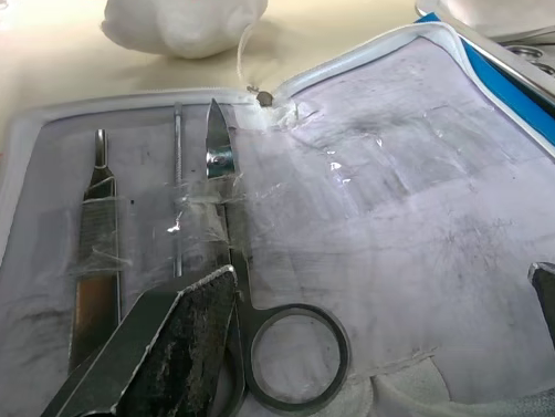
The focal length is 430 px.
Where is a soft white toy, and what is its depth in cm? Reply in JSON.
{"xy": [187, 14], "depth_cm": 20.9}
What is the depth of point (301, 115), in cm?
17.0
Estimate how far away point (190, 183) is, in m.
0.138
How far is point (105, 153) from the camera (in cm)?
15.1
